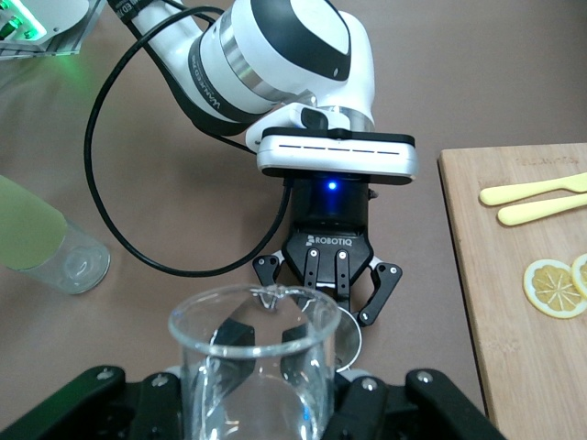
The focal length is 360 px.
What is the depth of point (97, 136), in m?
0.55
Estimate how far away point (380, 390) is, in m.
0.11
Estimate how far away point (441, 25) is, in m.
0.58
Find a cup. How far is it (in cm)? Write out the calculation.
Location: (249, 385)
Edge pixels: (182, 362), (334, 362)
Size in pixels = 334 − 182 = 152 px
Actual size ≈ 4.8 cm
Depth = focal length × actual size ÷ size in pixels = 360 × 4.8 ÷ 152 = 11.4 cm
